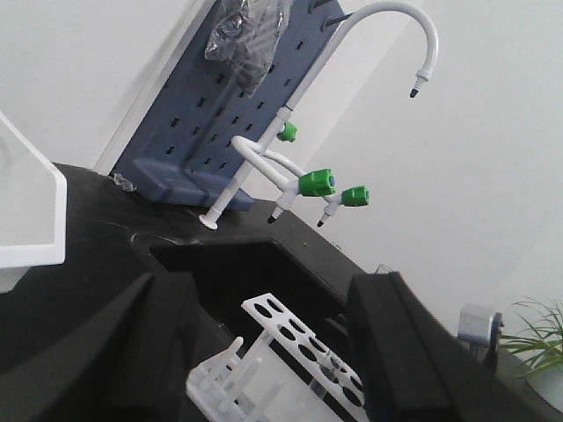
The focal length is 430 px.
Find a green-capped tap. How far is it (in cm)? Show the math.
Position in the image: (318, 184)
Opposite edges: (298, 186), (334, 180)
Apparent span = √((334 - 298)² + (186 - 180)²) = 36 px
True span ≈ 5.6 cm
Distance from the camera = focal length · true span / apparent span = 430 · 5.6 / 36 = 66.9 cm
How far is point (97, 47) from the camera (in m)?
0.626
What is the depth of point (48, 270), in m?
0.458
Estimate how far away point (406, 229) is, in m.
1.362
